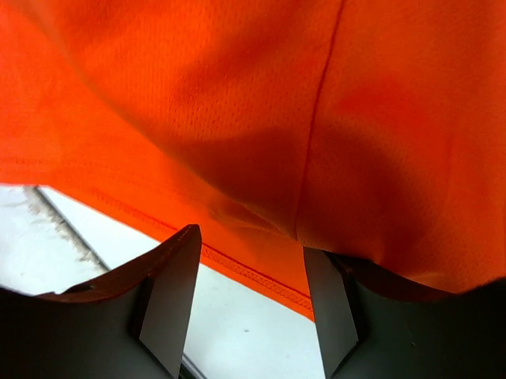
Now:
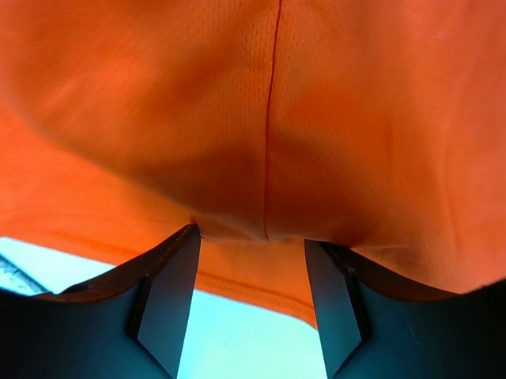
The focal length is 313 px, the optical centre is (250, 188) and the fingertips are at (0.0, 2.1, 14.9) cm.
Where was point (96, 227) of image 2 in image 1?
[133, 192]
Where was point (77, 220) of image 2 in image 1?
[116, 183]
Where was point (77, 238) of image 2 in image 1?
[115, 200]
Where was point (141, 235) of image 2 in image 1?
[175, 208]
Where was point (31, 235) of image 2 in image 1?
[72, 190]
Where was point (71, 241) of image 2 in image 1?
[109, 203]
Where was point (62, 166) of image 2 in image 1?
[108, 126]
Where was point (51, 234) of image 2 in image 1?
[91, 192]
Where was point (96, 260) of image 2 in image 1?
[129, 226]
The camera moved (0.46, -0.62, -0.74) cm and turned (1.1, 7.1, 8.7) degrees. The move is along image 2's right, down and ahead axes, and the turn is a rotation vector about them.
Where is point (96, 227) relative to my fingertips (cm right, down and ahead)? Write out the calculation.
In image 1: (133, 192)
Lens distortion: small
Without the rotation = (133, 192) rotated by (-1.1, -7.1, -8.7) degrees = (89, 220)
Parallax in x = 89 − 96 = -7 px, too small to triangulate
Estimated depth ≈ 16.1 cm
Right of the camera = (x − centre x) × depth ÷ focal length = (96 − 250) × 16.1 ÷ 313 = -7.9 cm
Down from the camera = (y − centre y) × depth ÷ focal length = (227 − 188) × 16.1 ÷ 313 = 2.0 cm
From the fingertips = (right, down, depth) − fingertips = (-7.9, 2.0, 16.1) − (0.0, 2.1, 14.9) = (-7.9, -0.1, 1.2) cm
Between the fingers? no
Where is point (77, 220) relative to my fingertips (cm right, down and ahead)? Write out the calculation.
In image 1: (116, 183)
Lens distortion: small
Without the rotation = (116, 183) rotated by (-1.1, -7.1, -8.7) degrees = (69, 214)
Parallax in x = 69 − 77 = -8 px, too small to triangulate
Estimated depth ≈ 16.0 cm
Right of the camera ≈ -9.0 cm
Down from the camera ≈ 1.7 cm
From the fingertips = (right, down, depth) − fingertips = (-9.0, 1.7, 16.0) − (0.0, 2.1, 14.9) = (-9.0, -0.4, 1.1) cm
Between the fingers? no
